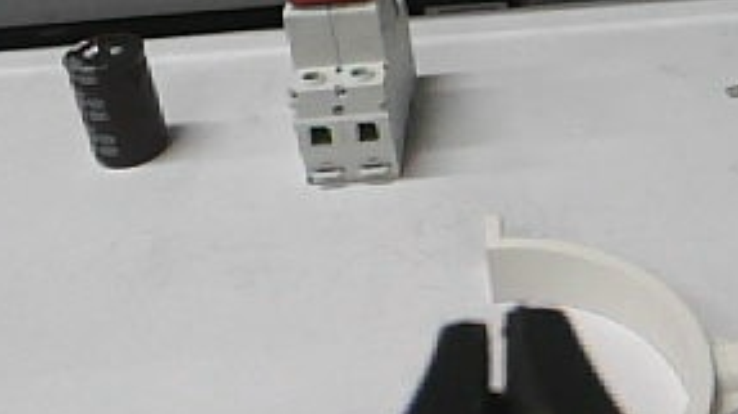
Prompt: Approaching the black cylinder at <109, 73> to sweep it apart from the breaker: come at it from the left or right, in camera terms?
Response: right

Prompt: Shifting the black cylinder at <109, 73> which way, left or right in the camera view, would widen the horizontal gap between it and the breaker?
Response: left

